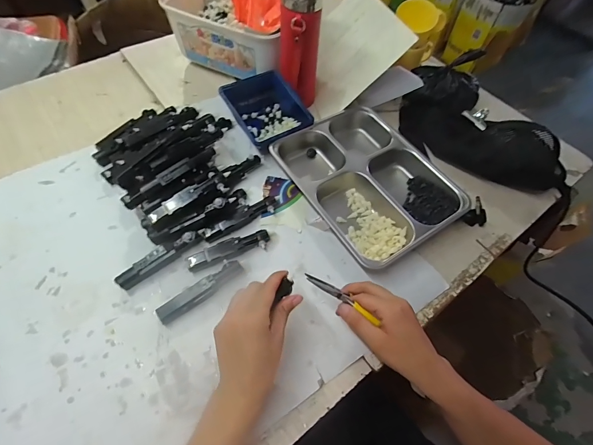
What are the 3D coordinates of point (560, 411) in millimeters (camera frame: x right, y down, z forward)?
(827, 590, 958)

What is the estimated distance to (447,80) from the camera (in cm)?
56.5

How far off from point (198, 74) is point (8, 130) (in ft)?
1.17

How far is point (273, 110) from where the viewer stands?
1.989 feet

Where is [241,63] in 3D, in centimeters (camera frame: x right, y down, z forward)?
(-10.3, -30.1, 60.1)

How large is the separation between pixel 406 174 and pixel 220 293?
360 mm

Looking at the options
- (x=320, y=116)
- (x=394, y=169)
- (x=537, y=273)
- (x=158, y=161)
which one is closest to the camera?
(x=158, y=161)

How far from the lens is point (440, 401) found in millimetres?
328

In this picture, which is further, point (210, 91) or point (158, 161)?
point (210, 91)

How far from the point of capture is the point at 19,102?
24.92 inches

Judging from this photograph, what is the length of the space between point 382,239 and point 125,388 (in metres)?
0.38

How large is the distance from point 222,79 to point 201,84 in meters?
0.04

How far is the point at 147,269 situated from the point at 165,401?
16.6cm

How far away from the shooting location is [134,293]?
44.5 cm

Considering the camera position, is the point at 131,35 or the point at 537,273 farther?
the point at 537,273

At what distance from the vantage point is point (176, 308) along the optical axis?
0.42 metres

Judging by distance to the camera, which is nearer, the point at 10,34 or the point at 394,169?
the point at 394,169

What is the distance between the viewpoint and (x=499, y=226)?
19.23 inches

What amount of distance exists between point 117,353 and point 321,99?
1.751 ft

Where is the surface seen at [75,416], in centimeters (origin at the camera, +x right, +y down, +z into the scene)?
(-24.7, 21.8, 37.2)

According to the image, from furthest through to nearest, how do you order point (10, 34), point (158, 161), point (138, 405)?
point (10, 34) > point (158, 161) > point (138, 405)

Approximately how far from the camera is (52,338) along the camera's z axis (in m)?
0.41

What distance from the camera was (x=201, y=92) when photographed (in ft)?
2.08
